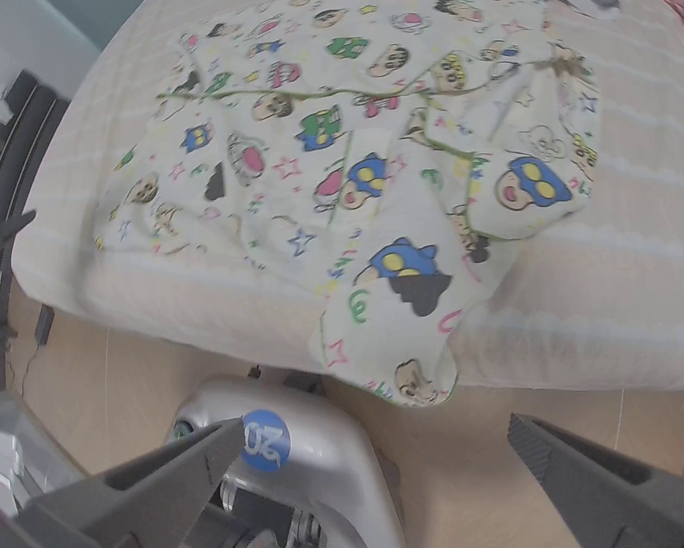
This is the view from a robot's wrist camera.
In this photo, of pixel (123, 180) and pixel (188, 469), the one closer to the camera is pixel (188, 469).
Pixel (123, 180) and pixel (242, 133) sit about 183 millimetres from each other.
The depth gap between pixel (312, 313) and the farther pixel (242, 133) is 46 millimetres.
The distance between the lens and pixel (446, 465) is 512 millimetres.
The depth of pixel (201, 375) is 718 millimetres.
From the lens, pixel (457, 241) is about 188 millimetres away.
